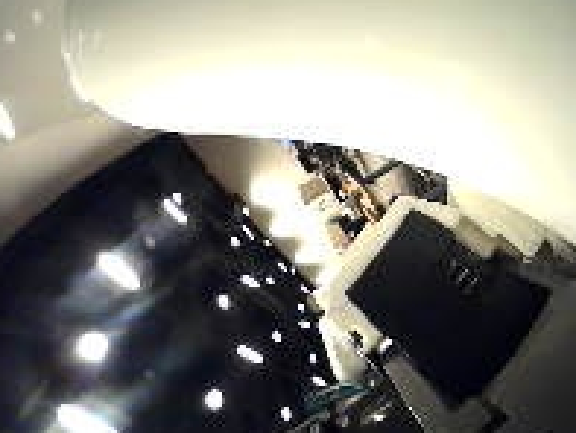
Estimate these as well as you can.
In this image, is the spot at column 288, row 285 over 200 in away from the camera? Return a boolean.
True

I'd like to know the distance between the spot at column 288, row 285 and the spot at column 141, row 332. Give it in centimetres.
They're about 452.3 cm apart.

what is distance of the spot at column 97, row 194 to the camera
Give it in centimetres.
Estimated at 271.2 cm.

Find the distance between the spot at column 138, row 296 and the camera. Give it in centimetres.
The depth is 270.1 cm.

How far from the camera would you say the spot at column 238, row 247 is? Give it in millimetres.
The camera is 5316 mm from the spot at column 238, row 247.

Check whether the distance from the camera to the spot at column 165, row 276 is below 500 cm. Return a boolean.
True

